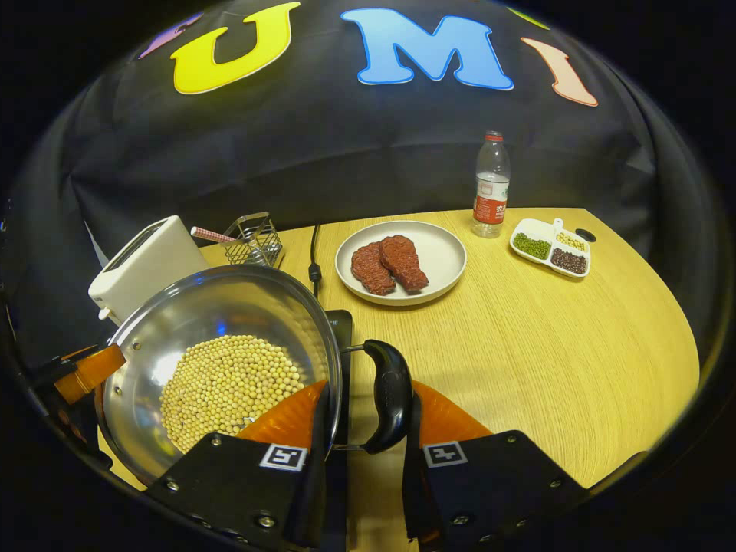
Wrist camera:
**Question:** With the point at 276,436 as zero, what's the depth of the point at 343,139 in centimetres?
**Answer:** 35.7

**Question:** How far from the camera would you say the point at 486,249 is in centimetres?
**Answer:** 40.7

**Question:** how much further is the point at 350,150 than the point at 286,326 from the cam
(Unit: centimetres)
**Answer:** 24.1

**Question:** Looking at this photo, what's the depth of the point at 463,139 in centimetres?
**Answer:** 42.3

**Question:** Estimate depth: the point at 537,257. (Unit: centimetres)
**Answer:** 34.8

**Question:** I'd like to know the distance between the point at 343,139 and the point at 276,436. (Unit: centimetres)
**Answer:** 52.7

